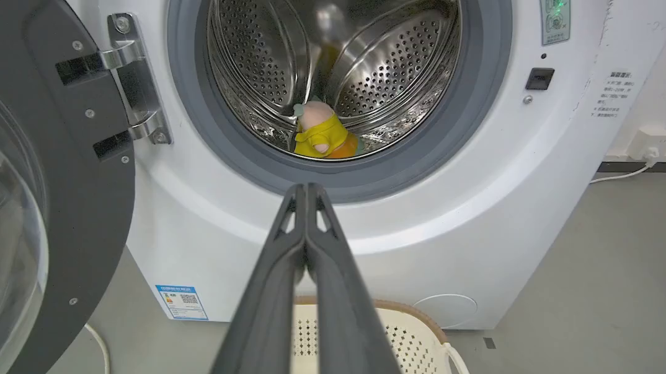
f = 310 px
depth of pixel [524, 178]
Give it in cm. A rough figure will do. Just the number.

36

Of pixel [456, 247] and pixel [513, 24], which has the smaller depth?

pixel [513, 24]

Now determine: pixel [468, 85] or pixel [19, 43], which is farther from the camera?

pixel [468, 85]

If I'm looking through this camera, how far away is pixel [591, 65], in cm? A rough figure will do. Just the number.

28

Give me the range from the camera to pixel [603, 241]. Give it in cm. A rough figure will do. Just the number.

78

